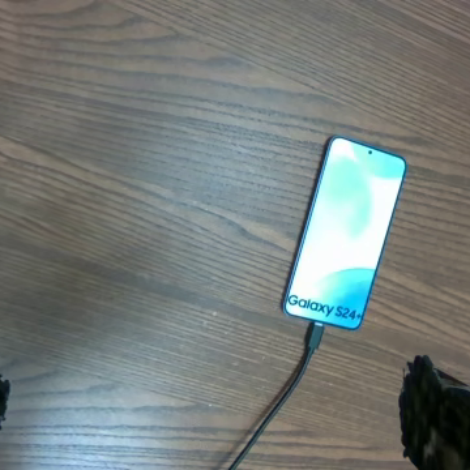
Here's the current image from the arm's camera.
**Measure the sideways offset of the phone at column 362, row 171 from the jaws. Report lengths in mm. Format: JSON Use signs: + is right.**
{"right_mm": 131}

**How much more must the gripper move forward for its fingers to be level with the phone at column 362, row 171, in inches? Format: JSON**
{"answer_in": 10.9}

